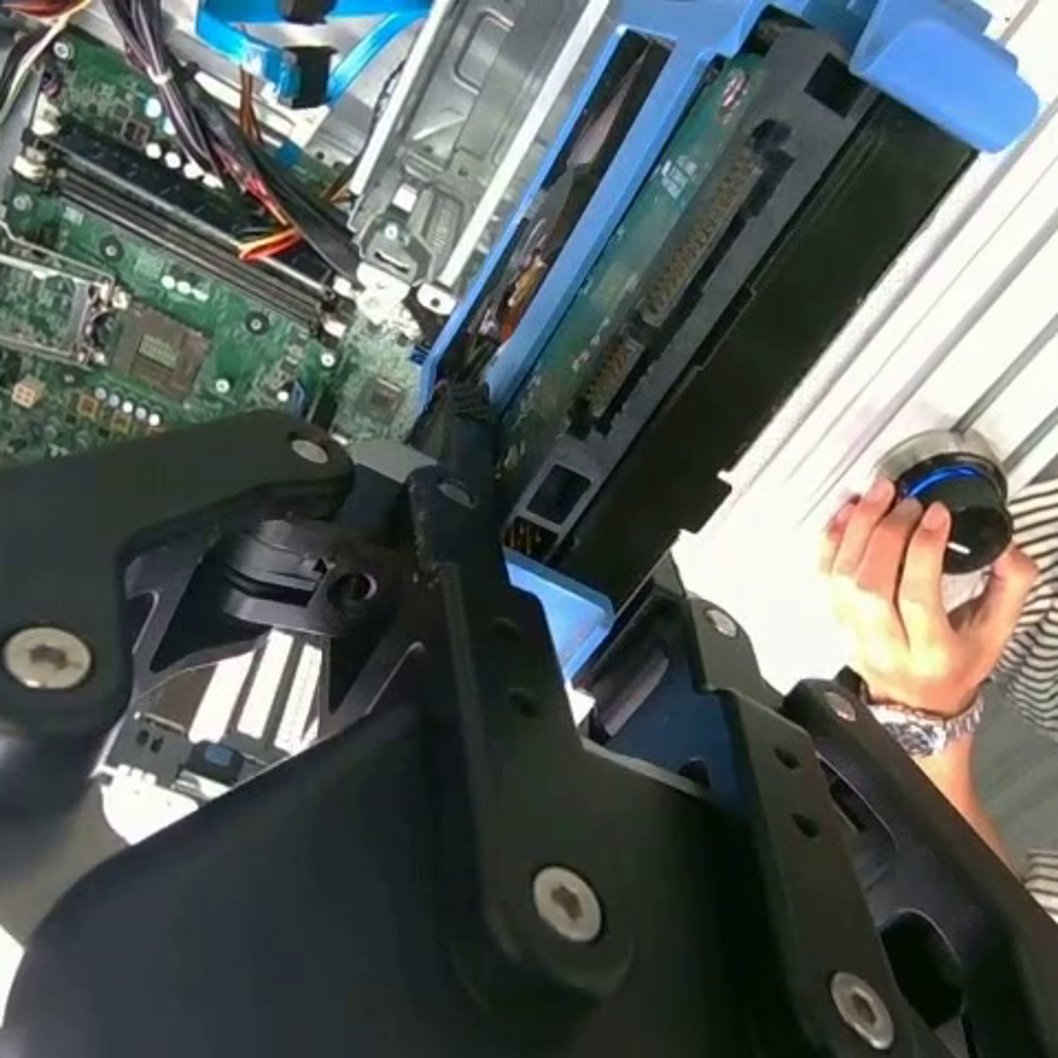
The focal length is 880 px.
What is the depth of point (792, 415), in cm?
47.2
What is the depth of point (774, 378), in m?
0.11
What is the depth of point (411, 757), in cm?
7.8
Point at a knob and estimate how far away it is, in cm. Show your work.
Location: (948, 468)
Edges: (919, 434), (997, 555)
Apparent span = sqrt((997 - 919)^2 + (555 - 434)^2) = 144 px
Physical span: about 7.4 cm
Depth = focal length * physical span / apparent span = 880 * 7.4 / 144 = 45.2 cm
